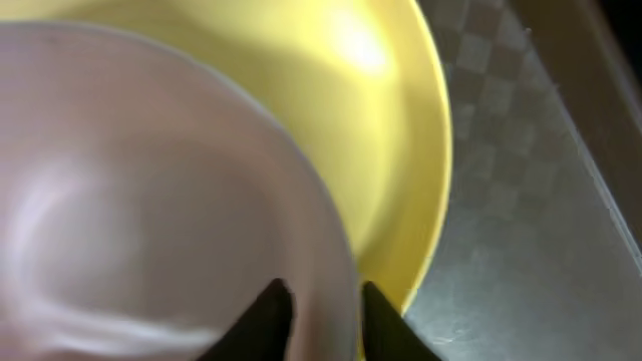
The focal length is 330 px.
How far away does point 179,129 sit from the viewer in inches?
3.92

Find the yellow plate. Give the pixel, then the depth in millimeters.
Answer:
(402, 110), 108 millimeters

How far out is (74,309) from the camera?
0.340 ft

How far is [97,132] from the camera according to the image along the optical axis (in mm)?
98

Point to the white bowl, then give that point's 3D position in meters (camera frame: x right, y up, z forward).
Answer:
[150,201], at (-0.056, -0.006, 0.104)

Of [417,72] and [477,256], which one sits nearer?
[417,72]

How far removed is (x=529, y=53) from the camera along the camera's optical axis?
0.121 meters

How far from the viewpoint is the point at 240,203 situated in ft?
0.345

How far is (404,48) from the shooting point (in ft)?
0.336

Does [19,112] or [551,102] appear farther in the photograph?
[551,102]

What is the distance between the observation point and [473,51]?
119mm

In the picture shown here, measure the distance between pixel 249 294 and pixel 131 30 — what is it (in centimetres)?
9.7

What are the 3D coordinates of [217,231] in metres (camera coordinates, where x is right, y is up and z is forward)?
(-0.035, -0.016, 0.106)

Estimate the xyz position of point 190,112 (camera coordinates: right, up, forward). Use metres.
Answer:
(-0.040, 0.020, 0.097)

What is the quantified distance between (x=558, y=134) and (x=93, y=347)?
18.0 cm

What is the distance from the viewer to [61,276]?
0.338ft

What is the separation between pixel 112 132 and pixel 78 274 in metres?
0.047

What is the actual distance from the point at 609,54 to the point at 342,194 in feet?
0.350
